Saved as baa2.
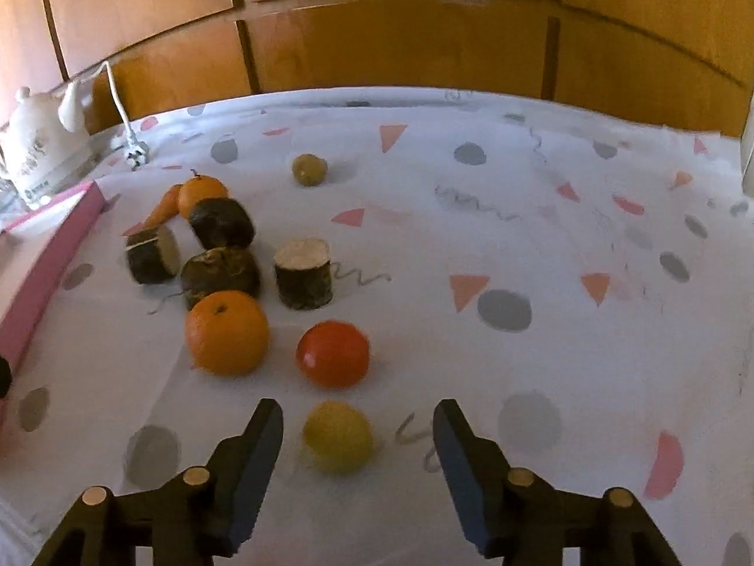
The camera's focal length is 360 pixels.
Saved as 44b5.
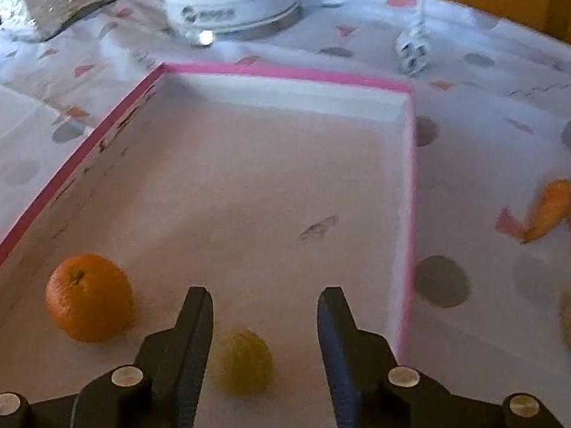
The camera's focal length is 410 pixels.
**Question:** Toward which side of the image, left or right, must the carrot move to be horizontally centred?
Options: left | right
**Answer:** left

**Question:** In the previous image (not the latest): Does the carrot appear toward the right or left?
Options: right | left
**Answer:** left

